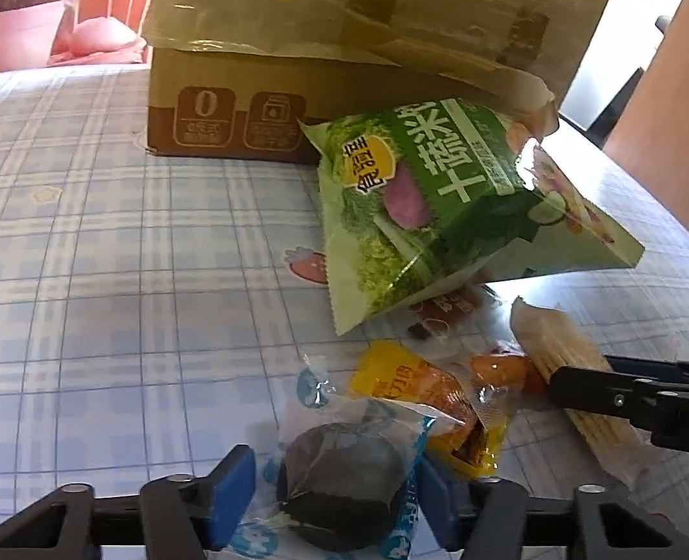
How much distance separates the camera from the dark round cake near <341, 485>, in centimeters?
It's roughly 12.2 cm from the lens.

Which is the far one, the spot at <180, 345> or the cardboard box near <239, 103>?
The cardboard box near <239, 103> is deeper.

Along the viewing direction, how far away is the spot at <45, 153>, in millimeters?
The spot at <45, 153> sits about 273 mm away.

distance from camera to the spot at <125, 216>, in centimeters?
About 24.4 cm from the camera.

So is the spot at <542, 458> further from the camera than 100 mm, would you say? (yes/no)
Yes.

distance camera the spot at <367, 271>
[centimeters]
The camera is 21.0 cm from the spot at <367, 271>.

